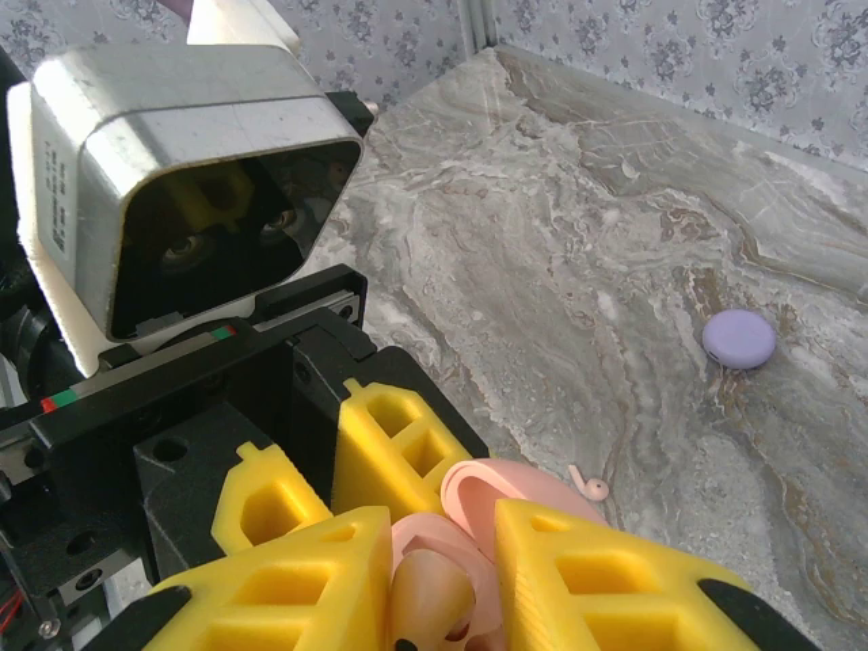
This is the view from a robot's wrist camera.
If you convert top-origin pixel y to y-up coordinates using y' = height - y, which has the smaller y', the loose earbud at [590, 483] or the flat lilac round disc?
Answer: the loose earbud
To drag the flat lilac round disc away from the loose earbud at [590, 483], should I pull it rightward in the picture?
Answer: yes
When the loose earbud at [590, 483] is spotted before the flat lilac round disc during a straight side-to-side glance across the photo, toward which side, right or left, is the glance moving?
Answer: right
